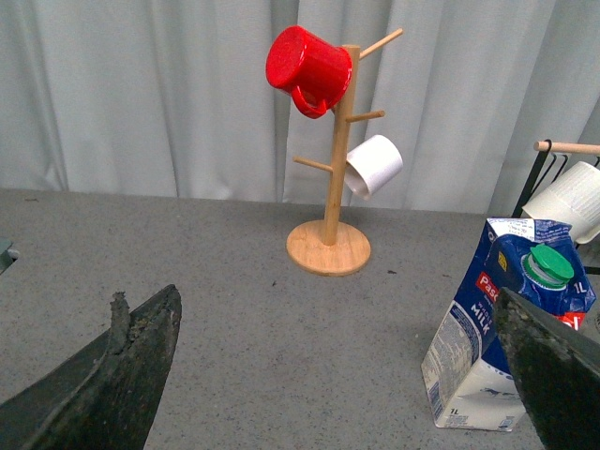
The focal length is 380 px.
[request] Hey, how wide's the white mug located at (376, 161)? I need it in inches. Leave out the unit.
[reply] 3.4
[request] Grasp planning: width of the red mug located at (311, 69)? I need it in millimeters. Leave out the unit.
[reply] 93
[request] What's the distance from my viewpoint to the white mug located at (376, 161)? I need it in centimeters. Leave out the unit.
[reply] 49.6
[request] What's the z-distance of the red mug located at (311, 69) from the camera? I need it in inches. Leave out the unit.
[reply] 14.8
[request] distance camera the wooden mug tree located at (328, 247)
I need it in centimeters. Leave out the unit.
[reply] 56.4
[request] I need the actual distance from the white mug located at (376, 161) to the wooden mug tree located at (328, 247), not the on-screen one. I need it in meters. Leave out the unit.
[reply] 0.148
